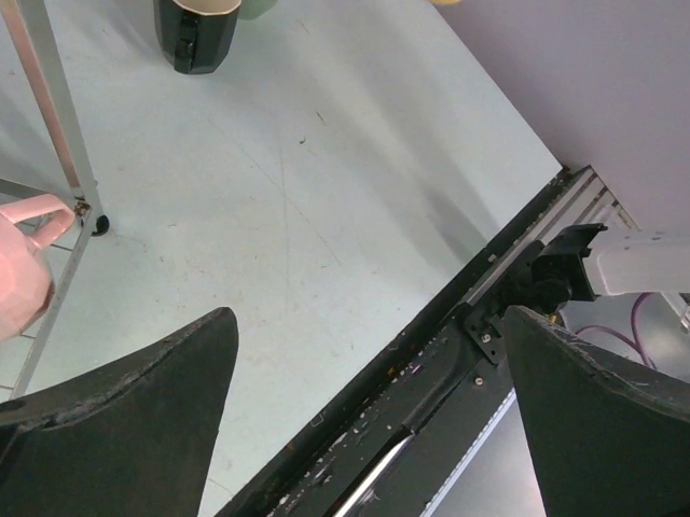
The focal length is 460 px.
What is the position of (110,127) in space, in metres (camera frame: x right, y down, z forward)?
(-0.242, -0.136, 0.493)

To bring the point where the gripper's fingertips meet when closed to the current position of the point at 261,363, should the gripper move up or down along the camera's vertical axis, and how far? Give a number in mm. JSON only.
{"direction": "down", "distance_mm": 88}

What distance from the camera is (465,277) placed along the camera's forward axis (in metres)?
0.603

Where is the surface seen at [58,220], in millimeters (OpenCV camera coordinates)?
(-225, -30, 377)

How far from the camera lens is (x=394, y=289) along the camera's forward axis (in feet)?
1.821

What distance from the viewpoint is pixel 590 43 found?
0.646 metres

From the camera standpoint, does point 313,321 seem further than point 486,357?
No

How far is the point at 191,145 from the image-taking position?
0.518 metres

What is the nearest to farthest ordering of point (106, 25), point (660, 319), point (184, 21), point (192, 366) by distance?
point (192, 366)
point (184, 21)
point (106, 25)
point (660, 319)

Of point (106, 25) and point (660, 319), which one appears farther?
point (660, 319)

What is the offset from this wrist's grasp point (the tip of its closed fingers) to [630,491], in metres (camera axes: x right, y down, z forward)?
(0.040, 0.021, -0.076)

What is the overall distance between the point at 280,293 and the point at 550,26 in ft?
1.856

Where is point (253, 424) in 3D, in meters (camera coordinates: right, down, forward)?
(-0.087, 0.161, 0.453)

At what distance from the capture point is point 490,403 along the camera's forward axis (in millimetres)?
546

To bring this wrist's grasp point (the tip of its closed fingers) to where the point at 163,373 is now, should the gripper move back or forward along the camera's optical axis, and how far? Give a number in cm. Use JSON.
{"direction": "back", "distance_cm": 5.0}

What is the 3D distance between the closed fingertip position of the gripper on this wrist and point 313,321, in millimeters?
363

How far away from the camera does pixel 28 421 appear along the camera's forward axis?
0.066 metres

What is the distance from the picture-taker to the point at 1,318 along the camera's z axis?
1.048 ft

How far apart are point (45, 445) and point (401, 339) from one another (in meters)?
0.497

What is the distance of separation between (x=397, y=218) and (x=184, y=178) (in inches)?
9.99

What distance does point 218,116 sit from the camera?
541 millimetres

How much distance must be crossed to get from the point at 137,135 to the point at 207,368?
44.7cm

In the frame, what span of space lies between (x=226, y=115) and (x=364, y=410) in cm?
36.8

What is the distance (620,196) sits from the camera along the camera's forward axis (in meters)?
0.746

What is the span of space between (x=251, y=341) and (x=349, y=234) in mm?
171

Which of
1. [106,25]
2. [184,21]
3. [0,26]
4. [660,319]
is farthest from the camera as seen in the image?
[660,319]
